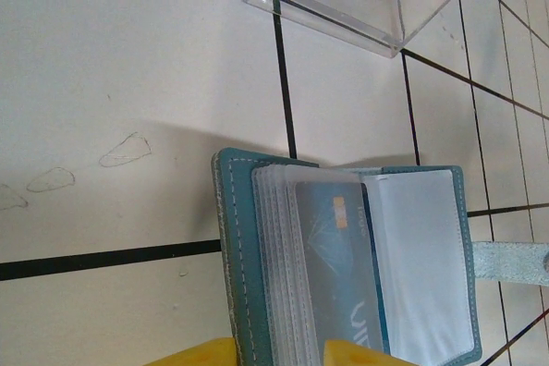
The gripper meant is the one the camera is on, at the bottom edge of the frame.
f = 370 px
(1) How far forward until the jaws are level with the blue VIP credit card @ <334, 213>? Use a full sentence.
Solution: Measured along the approach axis, the fingertips are short of the blue VIP credit card @ <334, 213> by 4.3 centimetres.
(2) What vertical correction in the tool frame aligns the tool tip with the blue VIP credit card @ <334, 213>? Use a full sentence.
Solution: The gripper's vertical error to the blue VIP credit card @ <334, 213>, expressed in its own frame, is 2.1 centimetres up.
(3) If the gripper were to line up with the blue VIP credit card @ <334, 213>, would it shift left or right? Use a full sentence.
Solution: In the photo, the blue VIP credit card @ <334, 213> is found to the right of the gripper.
